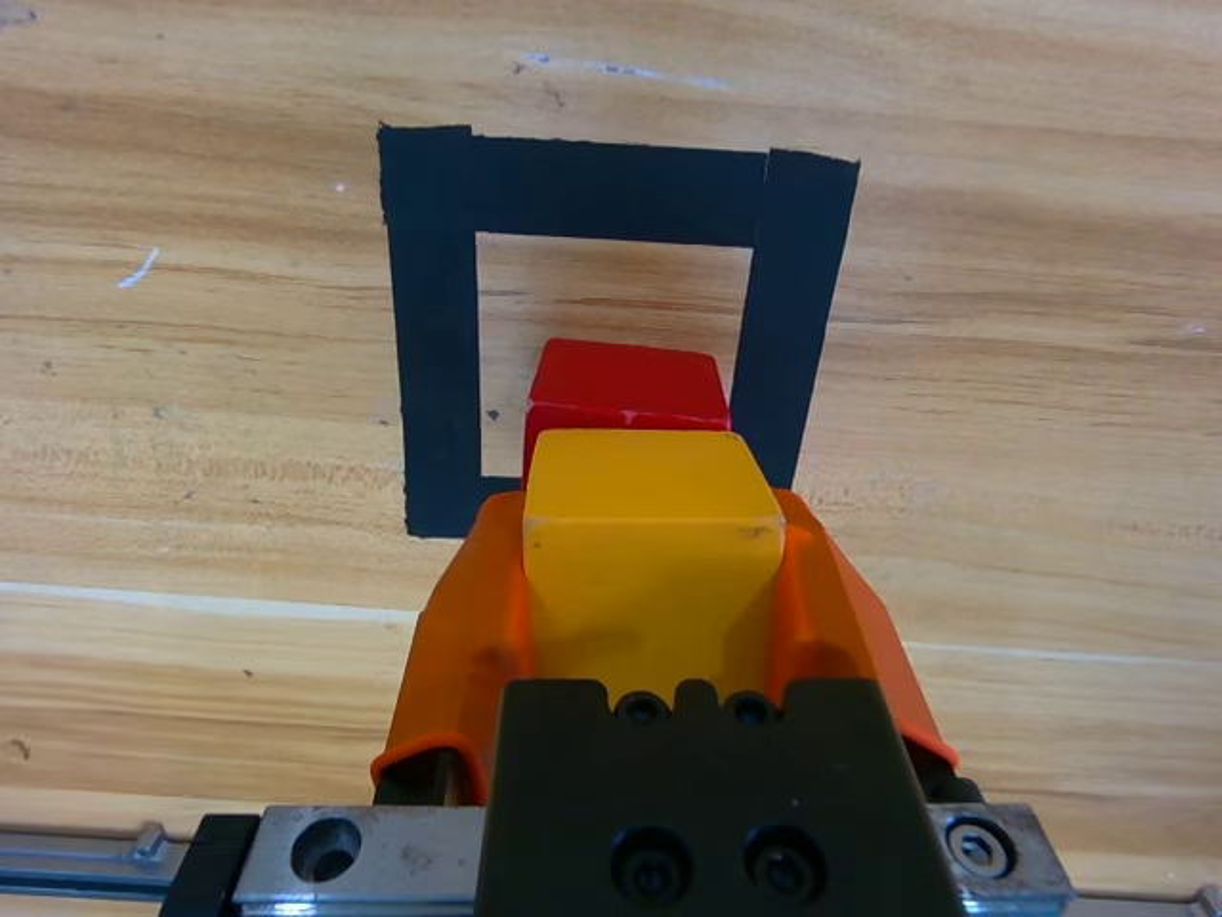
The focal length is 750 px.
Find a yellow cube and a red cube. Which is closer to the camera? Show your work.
Yellow cube: at (652, 526), depth ~ 11.4 cm
Red cube: at (592, 386), depth ~ 15.2 cm
Comparison: 11.4 < 15.2
Closer to the camera: yellow cube
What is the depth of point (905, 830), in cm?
6.7
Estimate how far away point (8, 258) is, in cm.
17.2
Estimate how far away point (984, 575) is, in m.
0.21
